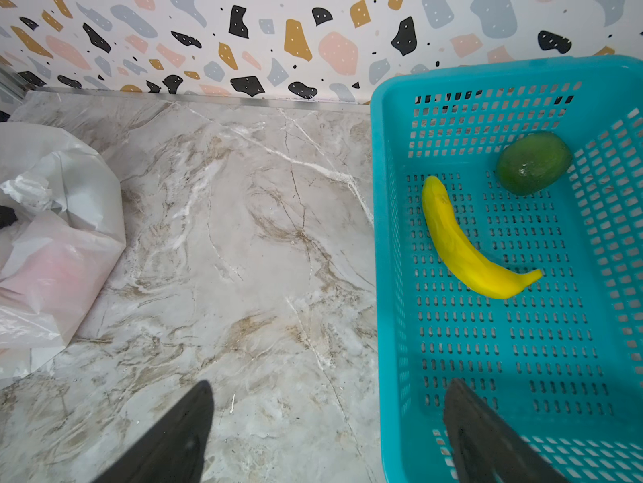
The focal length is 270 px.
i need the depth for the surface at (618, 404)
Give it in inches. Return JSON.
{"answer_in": 9.4}
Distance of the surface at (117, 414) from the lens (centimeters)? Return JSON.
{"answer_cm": 31.5}
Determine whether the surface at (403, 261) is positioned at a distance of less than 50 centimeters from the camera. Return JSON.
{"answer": true}
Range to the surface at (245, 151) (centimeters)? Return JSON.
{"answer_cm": 42.2}
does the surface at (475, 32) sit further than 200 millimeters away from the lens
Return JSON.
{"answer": true}
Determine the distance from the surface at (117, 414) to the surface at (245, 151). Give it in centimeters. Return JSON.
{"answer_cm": 35.1}
